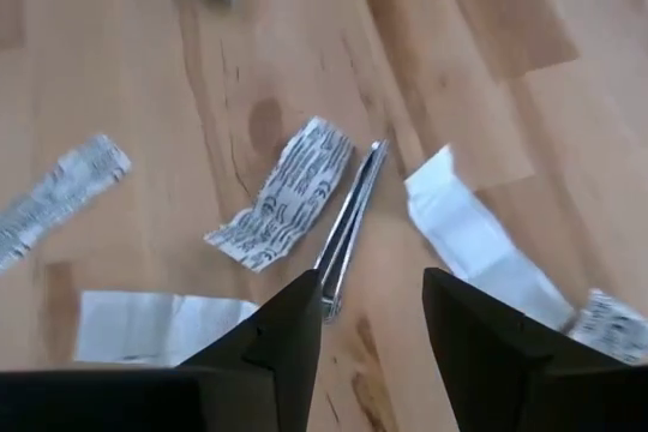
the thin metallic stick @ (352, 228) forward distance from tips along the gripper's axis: 0.056 m.
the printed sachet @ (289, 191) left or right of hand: Left.
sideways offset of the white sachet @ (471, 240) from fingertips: 0.042 m right.
